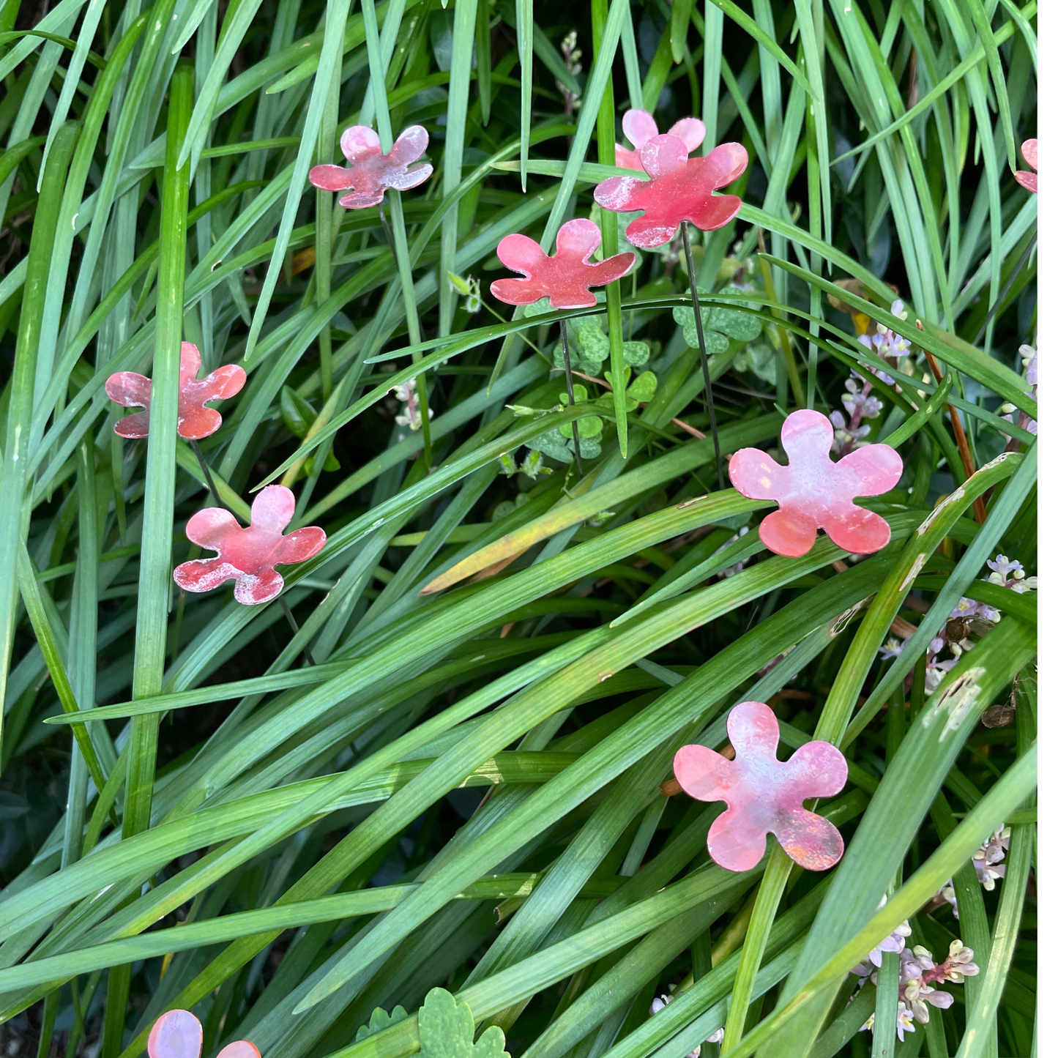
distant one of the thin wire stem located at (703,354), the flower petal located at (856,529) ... The thin wire stem
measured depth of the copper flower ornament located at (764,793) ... 34 cm
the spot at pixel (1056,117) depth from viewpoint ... 38 cm
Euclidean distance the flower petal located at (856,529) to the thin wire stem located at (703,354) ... 9 cm
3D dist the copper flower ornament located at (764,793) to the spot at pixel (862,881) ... 4 cm
